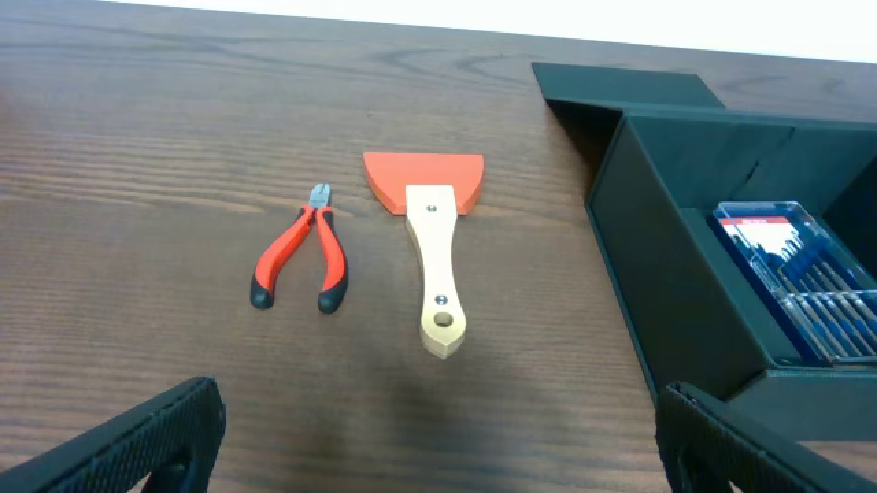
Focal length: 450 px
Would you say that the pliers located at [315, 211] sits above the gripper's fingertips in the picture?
yep
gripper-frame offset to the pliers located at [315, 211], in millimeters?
86 millimeters left, 39 millimeters down, 211 millimeters forward
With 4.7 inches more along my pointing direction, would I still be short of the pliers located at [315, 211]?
yep
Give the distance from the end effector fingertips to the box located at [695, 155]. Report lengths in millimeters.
296 millimeters
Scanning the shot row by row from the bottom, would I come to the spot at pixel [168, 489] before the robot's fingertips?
yep
